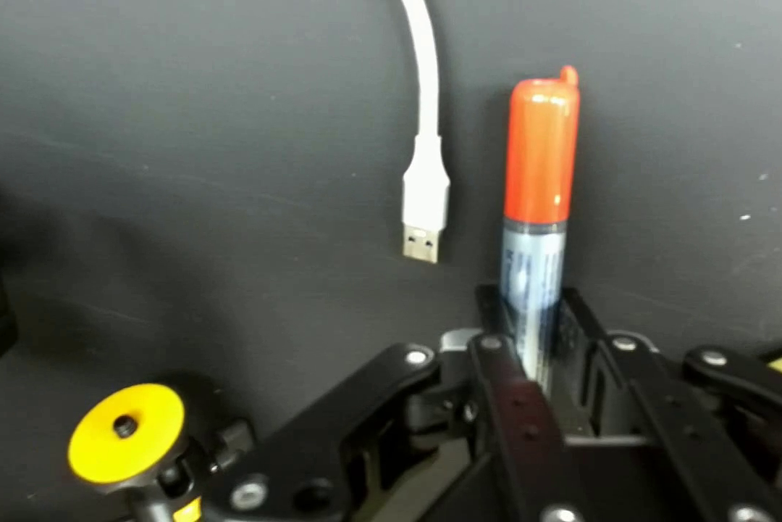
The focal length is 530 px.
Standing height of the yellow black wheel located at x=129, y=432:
2 in.
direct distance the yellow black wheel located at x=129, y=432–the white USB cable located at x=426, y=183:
5 in.
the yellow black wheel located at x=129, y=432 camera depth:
6 in.
